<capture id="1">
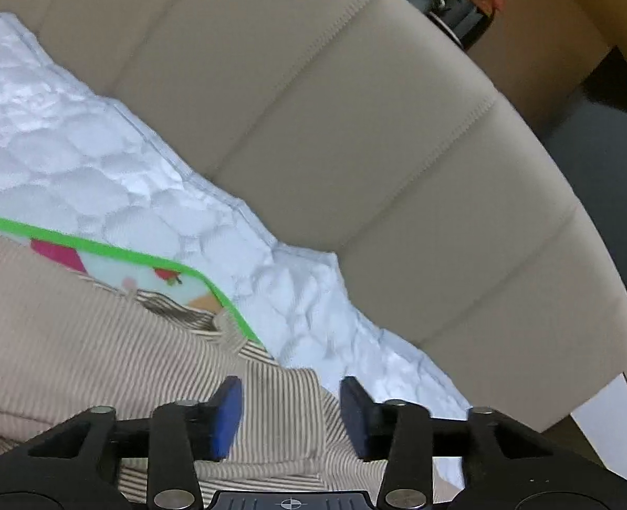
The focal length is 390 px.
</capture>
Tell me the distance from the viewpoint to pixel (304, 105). 16.8 inches, roughly.
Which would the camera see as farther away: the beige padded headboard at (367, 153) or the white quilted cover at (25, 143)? The beige padded headboard, I'd say.
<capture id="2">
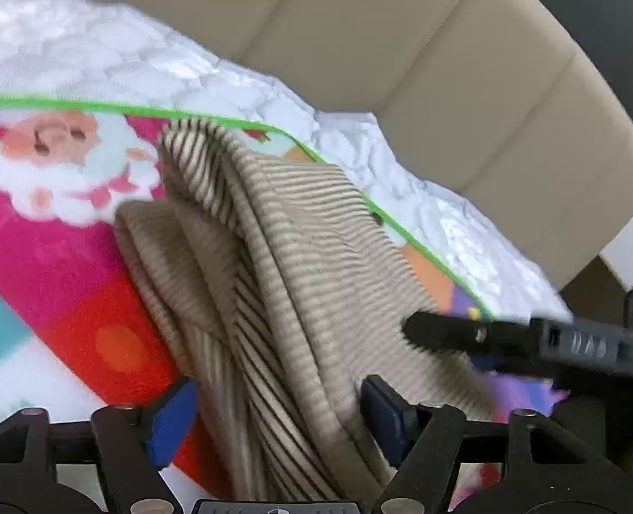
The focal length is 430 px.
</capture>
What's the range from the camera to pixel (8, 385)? Somewhere near 4.8 inches.
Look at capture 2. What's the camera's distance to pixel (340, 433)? 4.8 inches, roughly.
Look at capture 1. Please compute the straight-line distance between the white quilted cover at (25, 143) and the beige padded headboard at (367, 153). It comes to 14.4 inches.
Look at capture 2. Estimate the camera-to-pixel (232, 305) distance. That's 5.4 inches.
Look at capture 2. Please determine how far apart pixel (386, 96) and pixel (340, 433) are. My estimate is 18.9 inches.
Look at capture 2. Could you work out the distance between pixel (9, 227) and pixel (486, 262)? Just about 19.8 inches.
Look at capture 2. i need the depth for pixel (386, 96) Its depth is about 20.4 inches.
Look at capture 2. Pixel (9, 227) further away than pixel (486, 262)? No
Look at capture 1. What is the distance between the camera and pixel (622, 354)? Depth: 20.3 inches.
